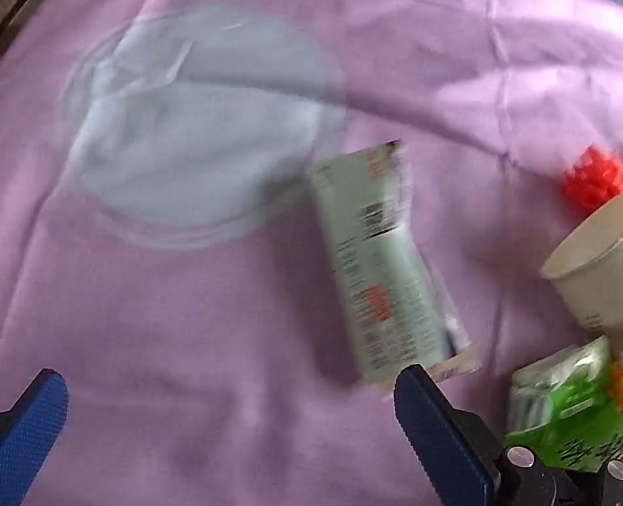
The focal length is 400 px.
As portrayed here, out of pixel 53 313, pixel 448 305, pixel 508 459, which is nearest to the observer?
pixel 508 459

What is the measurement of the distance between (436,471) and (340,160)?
13.2cm

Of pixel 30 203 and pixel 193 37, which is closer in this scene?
pixel 30 203

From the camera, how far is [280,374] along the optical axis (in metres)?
0.17

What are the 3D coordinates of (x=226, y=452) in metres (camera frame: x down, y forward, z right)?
(0.089, 0.161, -0.035)

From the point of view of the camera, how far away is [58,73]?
0.615ft

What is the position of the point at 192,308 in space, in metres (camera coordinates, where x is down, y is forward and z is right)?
(0.025, 0.174, -0.053)

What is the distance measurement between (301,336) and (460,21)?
244 mm

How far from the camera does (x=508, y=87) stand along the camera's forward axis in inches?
9.20

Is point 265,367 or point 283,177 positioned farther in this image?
point 283,177

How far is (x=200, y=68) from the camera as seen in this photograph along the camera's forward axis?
205mm

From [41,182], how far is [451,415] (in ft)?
0.69

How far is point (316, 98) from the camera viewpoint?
0.687ft

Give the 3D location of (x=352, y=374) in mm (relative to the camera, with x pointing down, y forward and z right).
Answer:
(55, 178, 20)

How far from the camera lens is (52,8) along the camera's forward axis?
0.20 meters

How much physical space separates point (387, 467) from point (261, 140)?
0.565ft

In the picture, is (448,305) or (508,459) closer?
(508,459)

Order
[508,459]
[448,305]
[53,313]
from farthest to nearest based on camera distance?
[448,305] > [53,313] > [508,459]

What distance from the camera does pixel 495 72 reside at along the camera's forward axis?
0.771ft

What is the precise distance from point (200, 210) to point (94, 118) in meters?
0.08

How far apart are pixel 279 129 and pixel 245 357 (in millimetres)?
115

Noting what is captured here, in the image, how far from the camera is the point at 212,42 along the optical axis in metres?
0.21

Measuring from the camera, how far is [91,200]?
0.585 feet
